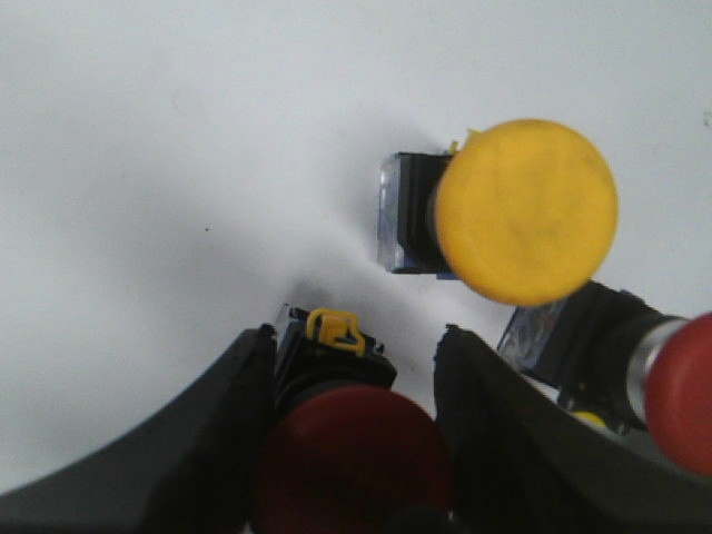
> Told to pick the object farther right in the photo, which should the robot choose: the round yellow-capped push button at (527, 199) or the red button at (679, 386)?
The red button.
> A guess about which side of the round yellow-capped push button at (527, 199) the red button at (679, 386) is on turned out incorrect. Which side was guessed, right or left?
Left.
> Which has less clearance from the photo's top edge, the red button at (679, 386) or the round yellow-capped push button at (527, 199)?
The round yellow-capped push button.
